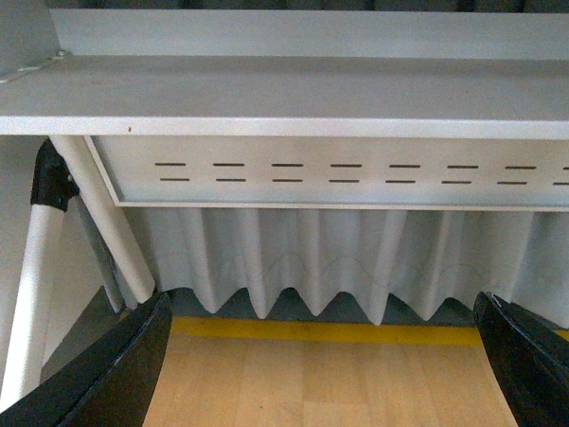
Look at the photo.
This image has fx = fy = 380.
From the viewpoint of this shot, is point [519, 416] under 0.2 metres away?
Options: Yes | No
Yes
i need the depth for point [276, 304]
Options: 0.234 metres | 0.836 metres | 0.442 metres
0.836 metres
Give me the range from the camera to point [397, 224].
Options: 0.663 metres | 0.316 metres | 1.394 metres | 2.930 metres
0.663 metres
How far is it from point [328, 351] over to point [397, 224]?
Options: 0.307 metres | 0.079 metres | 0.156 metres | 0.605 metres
0.307 metres
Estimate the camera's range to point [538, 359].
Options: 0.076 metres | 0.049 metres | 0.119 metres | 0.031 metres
0.076 metres
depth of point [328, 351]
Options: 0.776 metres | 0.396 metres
0.776 metres
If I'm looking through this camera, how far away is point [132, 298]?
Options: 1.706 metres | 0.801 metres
0.801 metres
